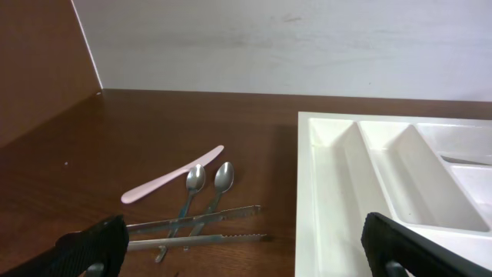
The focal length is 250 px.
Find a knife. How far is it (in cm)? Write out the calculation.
Position in the image: (135, 193)
Edges: (121, 201), (222, 150)
Apparent span = √((222 − 121)² + (201 − 150)²) = 113 px
Physical span ≈ 16.7 cm
Depth = focal length × physical span / apparent span = 250 × 16.7 / 113 = 36.9 cm
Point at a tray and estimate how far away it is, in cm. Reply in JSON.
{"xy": [374, 168], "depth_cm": 30.1}
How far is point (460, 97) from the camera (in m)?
0.541
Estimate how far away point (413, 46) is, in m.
0.506
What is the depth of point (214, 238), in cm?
28.2
